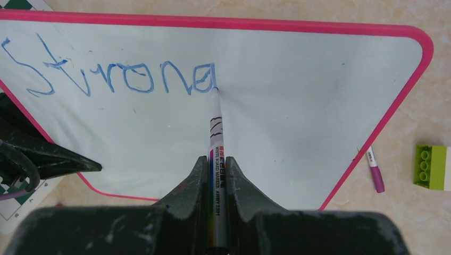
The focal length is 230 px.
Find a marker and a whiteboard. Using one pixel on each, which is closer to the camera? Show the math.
Marker: at (378, 180), depth ≈ 35.2 cm
Whiteboard: at (110, 82), depth ≈ 19.8 cm
Compare the depths: 19.8 < 35.2
Closer: whiteboard
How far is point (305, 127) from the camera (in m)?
0.217
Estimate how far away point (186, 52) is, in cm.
17.1
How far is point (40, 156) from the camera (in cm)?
27.1
